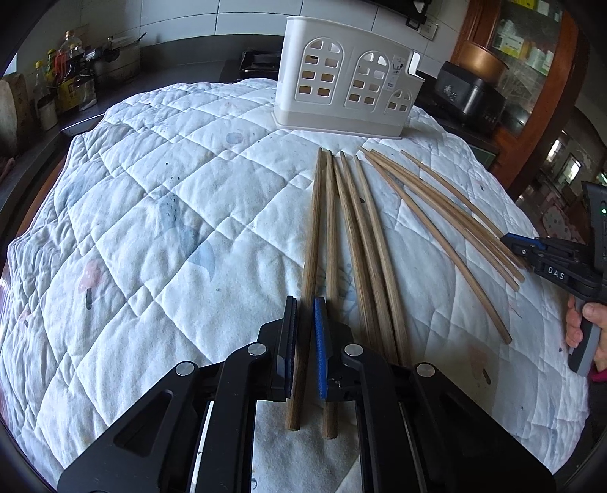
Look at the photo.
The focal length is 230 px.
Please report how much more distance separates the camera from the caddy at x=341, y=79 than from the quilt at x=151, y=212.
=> 6.9 cm.
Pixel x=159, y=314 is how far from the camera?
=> 10.8 cm.
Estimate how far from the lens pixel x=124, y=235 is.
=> 13.2 cm.
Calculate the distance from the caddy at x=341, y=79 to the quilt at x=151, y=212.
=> 23.9 cm.
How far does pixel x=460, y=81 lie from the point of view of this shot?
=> 60.9 cm.
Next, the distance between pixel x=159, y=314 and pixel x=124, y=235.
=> 7.2 cm.
